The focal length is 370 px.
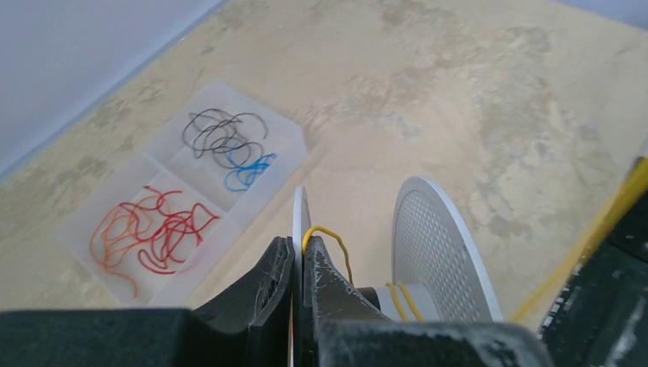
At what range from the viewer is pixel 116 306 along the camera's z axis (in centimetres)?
44.9

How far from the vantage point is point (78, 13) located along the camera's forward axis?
0.557m

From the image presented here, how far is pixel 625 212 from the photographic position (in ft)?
1.366

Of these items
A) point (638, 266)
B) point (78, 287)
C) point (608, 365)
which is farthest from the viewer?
point (78, 287)

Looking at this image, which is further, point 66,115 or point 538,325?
point 66,115

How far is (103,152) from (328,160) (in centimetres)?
35.5

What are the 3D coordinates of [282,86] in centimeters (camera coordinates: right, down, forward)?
(-6.6, -15.3, 58.6)

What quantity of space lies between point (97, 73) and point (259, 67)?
0.284 m

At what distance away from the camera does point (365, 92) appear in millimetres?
560

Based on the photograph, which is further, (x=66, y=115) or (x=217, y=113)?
(x=66, y=115)

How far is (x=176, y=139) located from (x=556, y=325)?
51.6 centimetres

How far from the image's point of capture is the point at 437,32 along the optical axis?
60.1 centimetres

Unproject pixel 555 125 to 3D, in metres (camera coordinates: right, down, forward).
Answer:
(0.308, -0.077, 0.493)

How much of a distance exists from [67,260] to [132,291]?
11.7 centimetres

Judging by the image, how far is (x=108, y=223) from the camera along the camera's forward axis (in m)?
0.494

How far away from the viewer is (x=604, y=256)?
1.322 ft

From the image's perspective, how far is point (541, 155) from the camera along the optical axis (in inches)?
18.68

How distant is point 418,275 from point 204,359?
0.534 feet

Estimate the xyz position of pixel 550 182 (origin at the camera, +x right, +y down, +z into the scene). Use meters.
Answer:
(0.278, -0.001, 0.456)

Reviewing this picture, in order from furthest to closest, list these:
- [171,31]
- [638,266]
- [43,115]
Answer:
[171,31], [43,115], [638,266]

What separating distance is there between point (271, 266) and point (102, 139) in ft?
1.939

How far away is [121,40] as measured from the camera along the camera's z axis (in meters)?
0.630
